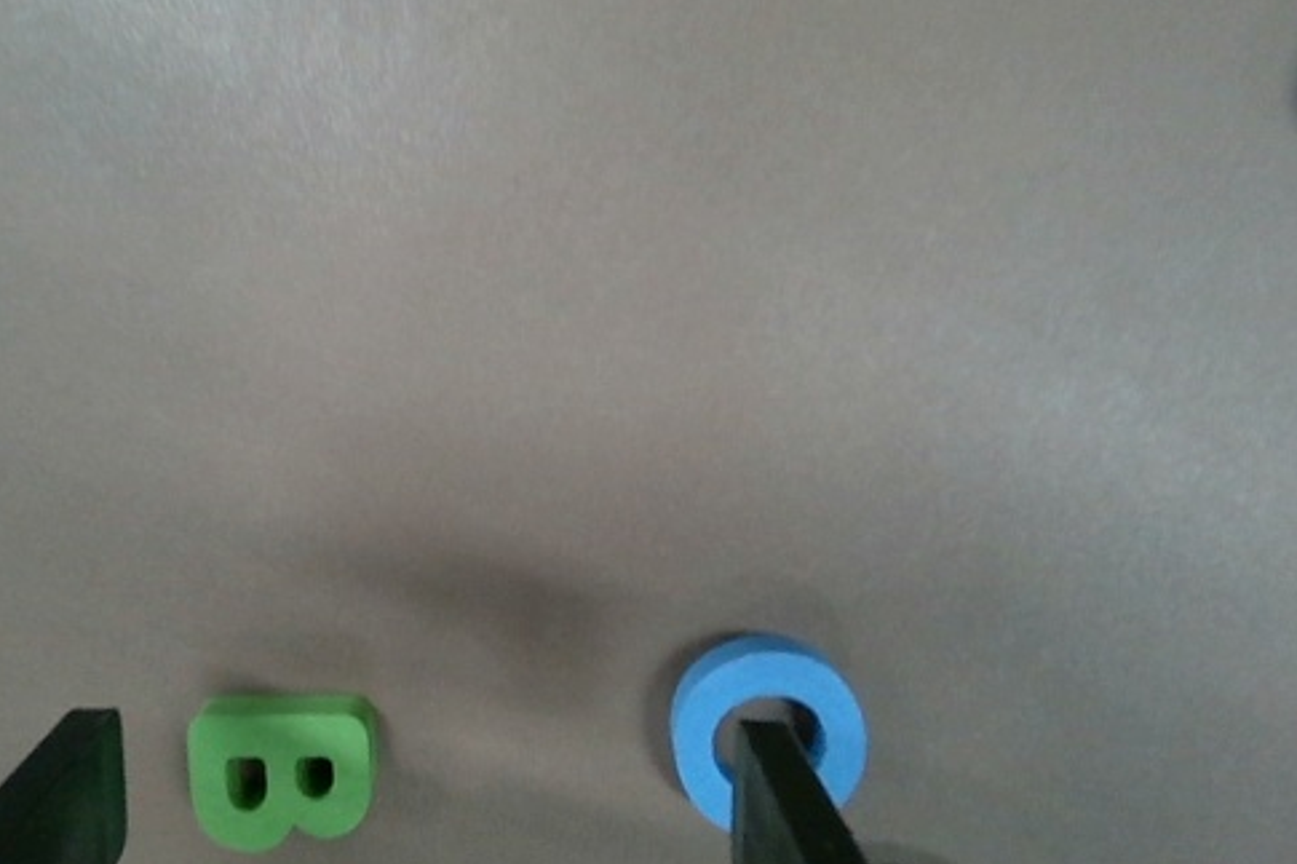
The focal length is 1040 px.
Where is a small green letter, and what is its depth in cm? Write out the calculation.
Position in the image: (282, 763)
Endpoints: (191, 774), (375, 774)
Apparent size = 375 - 191 = 184 px
Real size ~ 3.2 cm
Depth = focal length * real size / apparent size = 1040 * 3.2 / 184 = 18.1 cm
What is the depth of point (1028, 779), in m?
0.180
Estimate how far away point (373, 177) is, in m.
0.174
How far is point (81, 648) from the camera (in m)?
0.184
